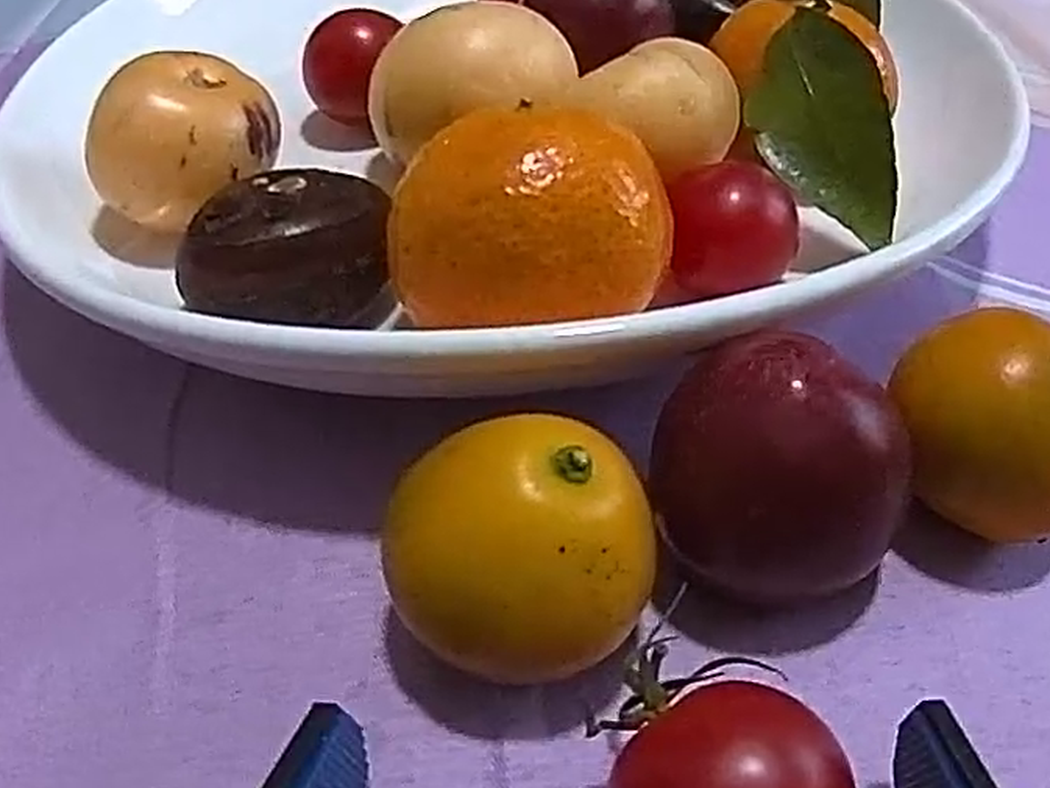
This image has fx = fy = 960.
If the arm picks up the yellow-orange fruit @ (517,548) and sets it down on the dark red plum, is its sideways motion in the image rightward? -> yes
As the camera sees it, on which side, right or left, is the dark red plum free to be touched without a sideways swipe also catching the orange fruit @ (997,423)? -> left
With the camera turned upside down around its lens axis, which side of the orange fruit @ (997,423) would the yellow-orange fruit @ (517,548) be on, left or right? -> right
